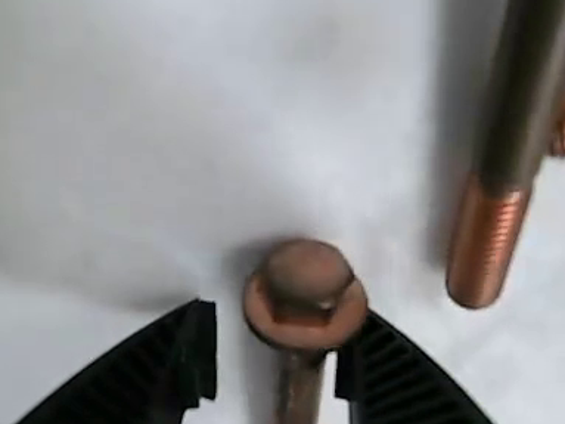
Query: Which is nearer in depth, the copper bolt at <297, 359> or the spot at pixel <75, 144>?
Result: the spot at pixel <75, 144>
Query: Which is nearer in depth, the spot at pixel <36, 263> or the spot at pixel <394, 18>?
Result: the spot at pixel <394, 18>
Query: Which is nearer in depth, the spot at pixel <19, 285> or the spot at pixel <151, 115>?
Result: the spot at pixel <151, 115>
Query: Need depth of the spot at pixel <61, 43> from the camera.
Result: 9.9 centimeters
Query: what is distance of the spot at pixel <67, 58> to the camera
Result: 10.1 centimeters
